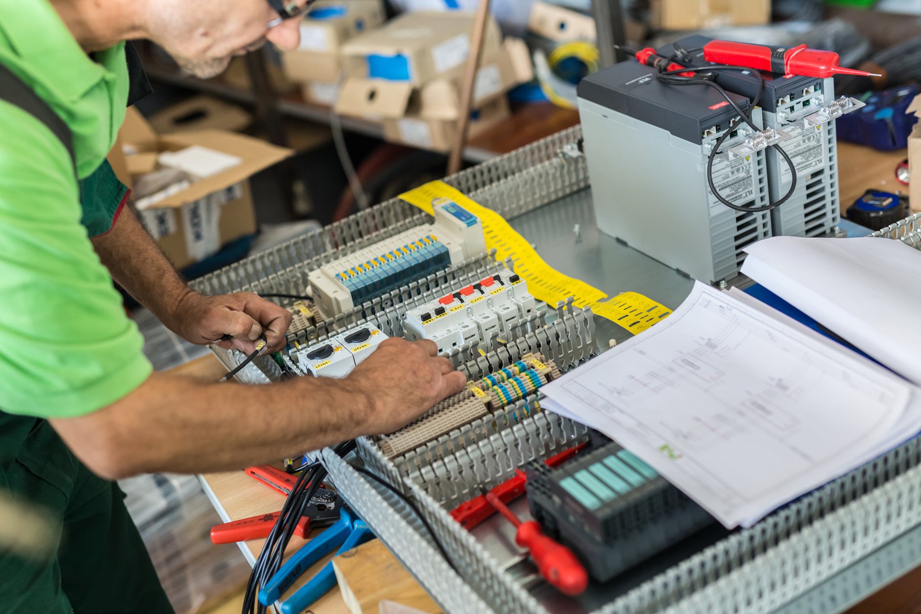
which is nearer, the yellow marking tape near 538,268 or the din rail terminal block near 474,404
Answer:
din rail terminal block
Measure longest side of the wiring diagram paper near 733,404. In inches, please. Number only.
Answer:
10
